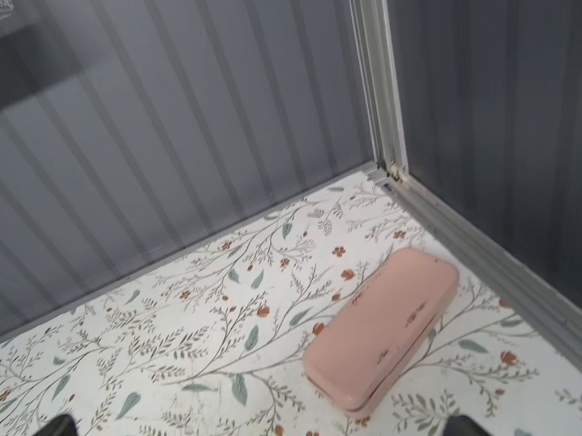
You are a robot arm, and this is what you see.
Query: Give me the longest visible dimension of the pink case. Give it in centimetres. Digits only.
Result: 16.3
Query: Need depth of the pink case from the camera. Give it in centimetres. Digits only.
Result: 31.6
